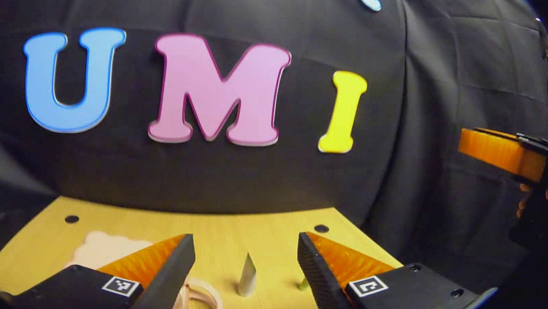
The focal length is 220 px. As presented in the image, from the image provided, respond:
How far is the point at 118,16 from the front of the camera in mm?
345

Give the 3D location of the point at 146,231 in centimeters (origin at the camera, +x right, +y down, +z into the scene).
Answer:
(-38.6, 28.7, 55.9)

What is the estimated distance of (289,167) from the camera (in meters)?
0.703

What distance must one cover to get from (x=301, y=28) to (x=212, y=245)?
767 millimetres

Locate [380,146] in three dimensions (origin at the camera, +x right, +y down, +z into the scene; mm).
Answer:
(433, -28, 802)

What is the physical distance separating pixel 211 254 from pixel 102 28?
2.546 feet

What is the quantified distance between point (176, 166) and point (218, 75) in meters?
0.320

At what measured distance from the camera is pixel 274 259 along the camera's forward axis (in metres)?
0.552

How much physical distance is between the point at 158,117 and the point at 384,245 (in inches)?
44.86

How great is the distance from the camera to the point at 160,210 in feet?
2.157

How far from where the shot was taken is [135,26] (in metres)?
0.381

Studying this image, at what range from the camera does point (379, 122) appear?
0.753 metres

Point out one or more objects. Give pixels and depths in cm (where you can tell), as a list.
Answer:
- small pale tube [247,275]: 36.6 cm
- pink case [112,250]

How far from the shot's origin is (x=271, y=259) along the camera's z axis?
55.3 cm

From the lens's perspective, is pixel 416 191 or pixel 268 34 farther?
pixel 416 191

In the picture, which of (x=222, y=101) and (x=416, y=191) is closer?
(x=222, y=101)

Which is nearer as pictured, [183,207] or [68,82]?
[68,82]

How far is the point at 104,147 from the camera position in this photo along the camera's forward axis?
0.484 meters
